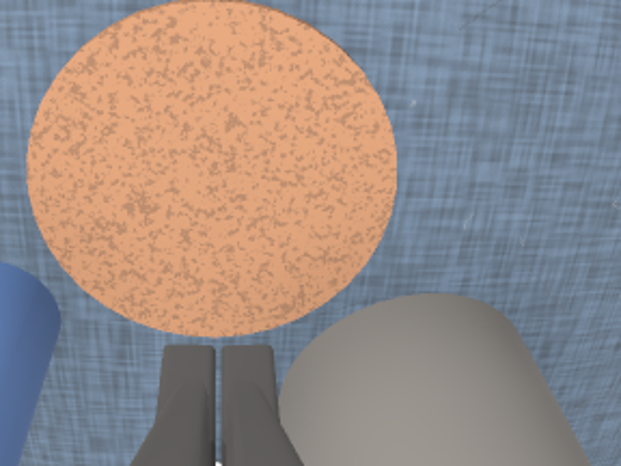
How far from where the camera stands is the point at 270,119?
156mm

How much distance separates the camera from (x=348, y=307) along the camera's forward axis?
0.19 metres

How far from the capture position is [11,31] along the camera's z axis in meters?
0.14

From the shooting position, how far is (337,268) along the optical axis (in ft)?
0.59

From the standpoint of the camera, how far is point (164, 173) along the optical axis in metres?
0.16

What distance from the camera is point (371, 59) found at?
0.16 meters

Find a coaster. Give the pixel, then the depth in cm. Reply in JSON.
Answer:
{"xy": [212, 167], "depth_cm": 16.1}

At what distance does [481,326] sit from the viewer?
18.3cm
